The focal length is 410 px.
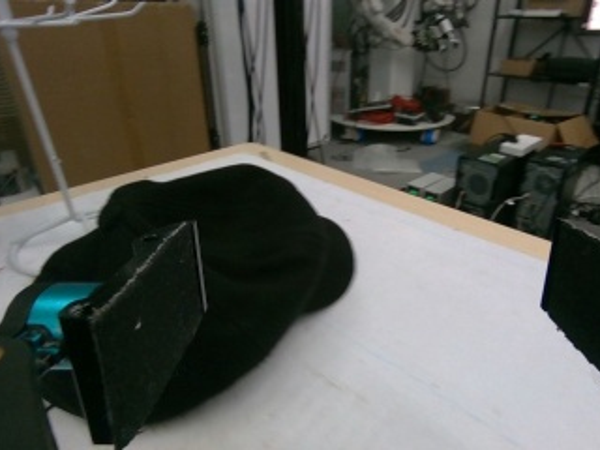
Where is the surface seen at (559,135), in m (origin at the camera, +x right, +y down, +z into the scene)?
(1.463, -0.502, 2.181)

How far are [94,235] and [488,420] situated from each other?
0.297 metres

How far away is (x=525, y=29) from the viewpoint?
2866mm

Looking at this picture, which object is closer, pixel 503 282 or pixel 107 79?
pixel 503 282

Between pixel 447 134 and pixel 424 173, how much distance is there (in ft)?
3.027

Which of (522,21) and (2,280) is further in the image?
(522,21)

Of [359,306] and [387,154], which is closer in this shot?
[359,306]

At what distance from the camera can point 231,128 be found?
80.30 inches

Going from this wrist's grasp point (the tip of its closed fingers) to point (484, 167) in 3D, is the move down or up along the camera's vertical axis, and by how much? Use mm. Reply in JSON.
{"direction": "up", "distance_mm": 223}

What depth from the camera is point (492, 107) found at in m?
2.605

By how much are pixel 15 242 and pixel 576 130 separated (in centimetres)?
269.6

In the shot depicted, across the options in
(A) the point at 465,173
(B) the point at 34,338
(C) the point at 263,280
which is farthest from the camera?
(A) the point at 465,173

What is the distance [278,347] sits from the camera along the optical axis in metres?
0.288

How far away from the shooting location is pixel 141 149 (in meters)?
1.924

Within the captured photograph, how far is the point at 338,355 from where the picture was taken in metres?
0.280

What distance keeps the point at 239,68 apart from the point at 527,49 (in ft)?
7.449

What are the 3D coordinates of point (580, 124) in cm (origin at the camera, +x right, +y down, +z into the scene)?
(165.7, -59.4, 227.8)

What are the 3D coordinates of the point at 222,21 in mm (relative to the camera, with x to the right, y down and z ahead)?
(-343, -906, 1835)

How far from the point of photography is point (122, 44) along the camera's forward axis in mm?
1737

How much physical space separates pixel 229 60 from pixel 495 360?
1913 mm

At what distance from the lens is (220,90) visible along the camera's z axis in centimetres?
199.2

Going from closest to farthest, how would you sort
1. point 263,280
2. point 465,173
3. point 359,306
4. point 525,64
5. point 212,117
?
point 263,280 < point 359,306 < point 465,173 < point 212,117 < point 525,64

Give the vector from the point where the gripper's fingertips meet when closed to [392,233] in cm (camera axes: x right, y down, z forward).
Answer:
(8.2, 0.1, 31.5)

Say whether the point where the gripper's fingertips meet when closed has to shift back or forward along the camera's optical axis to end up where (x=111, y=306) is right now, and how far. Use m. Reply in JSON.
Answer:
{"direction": "back", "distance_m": 0.046}

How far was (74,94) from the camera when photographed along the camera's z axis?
170.0cm

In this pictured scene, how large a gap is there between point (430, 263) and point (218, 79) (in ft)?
5.998

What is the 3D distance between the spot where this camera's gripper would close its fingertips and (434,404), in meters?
0.175
